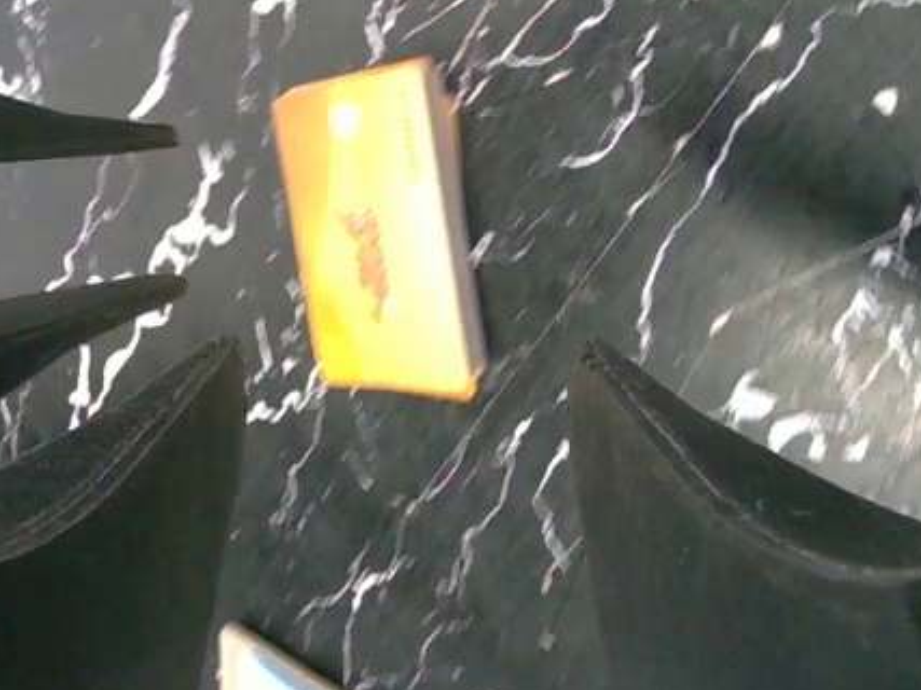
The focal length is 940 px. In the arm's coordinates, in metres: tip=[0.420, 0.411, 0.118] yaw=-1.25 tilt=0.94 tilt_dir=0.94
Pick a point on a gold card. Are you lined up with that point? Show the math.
Gold card: pixel (365, 132)
Spot straight below the gripper: (652, 257)
Error right in the picture ≈ -0.077 m
Error up in the picture ≈ 0.029 m
Picture right, in the arm's axes = (cos(yaw), sin(yaw)) = (cos(-1.25), sin(-1.25)) = (0.315, -0.949)
Picture up, in the arm's axes = (-sin(yaw), cos(yaw)) = (0.949, 0.315)
Move = error right * picture right + error up * picture up = -0.077 * (0.315, -0.949) + 0.029 * (0.949, 0.315) = (0.003, 0.082) m
New position = tip + move = (0.420, 0.411) + (0.003, 0.082) = (0.423, 0.493) m
Length of the move = sqrt(0.003^2 + 0.082^2) = 0.082 m
Lined up (within 0.02 m)? 0.082 >= 0.02, so no
